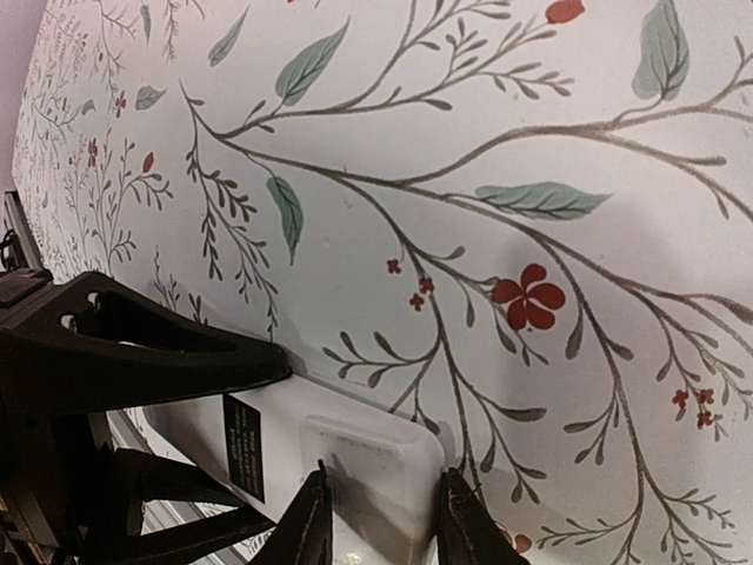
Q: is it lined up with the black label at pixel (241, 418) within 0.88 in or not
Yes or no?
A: No.
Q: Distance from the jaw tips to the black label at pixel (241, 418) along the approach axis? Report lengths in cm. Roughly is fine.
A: 2 cm.
